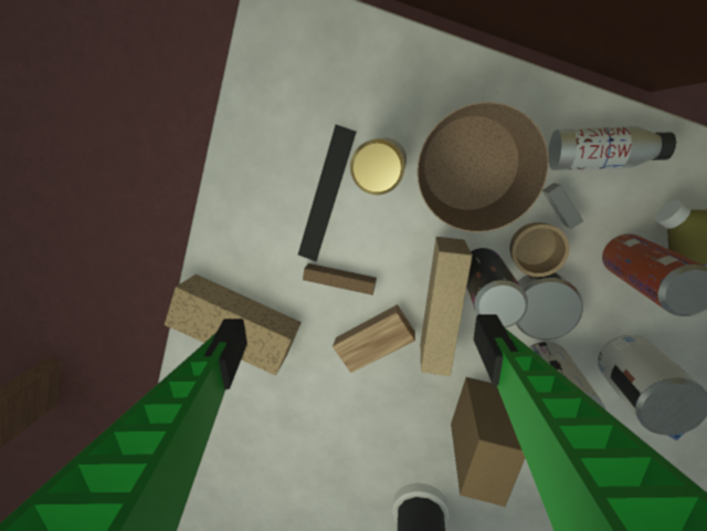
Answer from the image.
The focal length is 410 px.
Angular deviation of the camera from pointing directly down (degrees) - 19°
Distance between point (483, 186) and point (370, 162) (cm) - 18.4 cm
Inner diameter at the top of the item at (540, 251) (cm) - 5.7 cm
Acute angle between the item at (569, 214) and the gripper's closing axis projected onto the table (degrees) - 54°
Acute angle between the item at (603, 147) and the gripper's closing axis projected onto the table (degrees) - 1°
